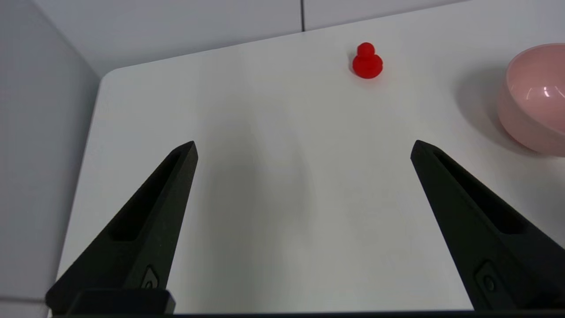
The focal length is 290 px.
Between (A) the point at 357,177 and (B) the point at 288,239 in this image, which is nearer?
(B) the point at 288,239

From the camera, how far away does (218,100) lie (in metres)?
0.456

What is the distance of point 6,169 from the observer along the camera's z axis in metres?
0.313

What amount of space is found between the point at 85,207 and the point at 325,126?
1.146 ft

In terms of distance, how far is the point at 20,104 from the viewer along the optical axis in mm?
353

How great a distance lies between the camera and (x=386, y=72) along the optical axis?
45.1 cm

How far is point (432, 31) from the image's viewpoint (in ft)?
1.600

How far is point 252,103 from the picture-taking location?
0.445m

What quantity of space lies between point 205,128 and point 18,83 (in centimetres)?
23.4

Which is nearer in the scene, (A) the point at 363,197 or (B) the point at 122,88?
(A) the point at 363,197

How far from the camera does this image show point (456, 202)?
93mm

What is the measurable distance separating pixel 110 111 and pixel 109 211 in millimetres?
184

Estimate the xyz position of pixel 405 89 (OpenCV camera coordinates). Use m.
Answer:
(0.180, -0.111, 0.430)

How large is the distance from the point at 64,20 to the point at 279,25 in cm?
34.7

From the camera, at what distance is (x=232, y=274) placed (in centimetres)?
32.2

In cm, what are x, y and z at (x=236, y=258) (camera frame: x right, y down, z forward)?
(-5.9, 11.1, 33.0)

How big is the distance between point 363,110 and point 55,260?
0.453m

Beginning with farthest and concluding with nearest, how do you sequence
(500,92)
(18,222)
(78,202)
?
(78,202) → (500,92) → (18,222)

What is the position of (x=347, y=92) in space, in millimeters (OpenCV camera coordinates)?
(94, -108, 438)

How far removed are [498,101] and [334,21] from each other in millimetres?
305

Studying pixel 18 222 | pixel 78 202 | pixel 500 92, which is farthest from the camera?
pixel 78 202

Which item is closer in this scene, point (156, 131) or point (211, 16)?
point (156, 131)

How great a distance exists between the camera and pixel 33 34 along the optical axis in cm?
40.2
